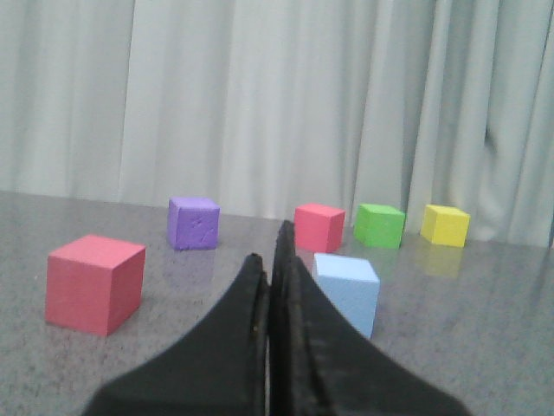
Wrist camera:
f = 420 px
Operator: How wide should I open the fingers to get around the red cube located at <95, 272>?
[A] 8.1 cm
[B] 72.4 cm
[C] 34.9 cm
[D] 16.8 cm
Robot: A
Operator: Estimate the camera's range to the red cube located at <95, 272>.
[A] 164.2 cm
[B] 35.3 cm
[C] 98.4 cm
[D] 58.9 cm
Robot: B
